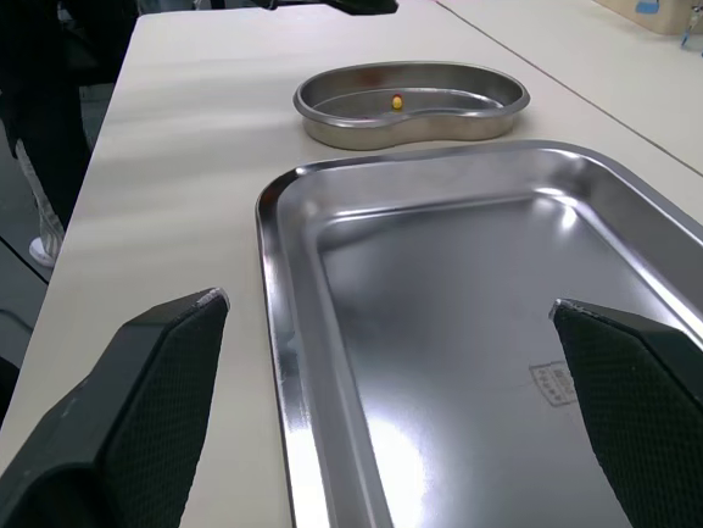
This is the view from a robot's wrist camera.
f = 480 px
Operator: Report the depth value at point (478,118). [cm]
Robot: 32.9 cm.
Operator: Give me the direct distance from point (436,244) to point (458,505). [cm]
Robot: 13.7 cm.
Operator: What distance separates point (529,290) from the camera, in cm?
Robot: 22.9 cm.
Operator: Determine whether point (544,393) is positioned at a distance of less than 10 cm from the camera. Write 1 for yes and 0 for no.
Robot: 0
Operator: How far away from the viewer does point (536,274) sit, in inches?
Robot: 9.3 in.
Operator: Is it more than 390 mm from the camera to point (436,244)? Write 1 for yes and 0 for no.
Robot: 0
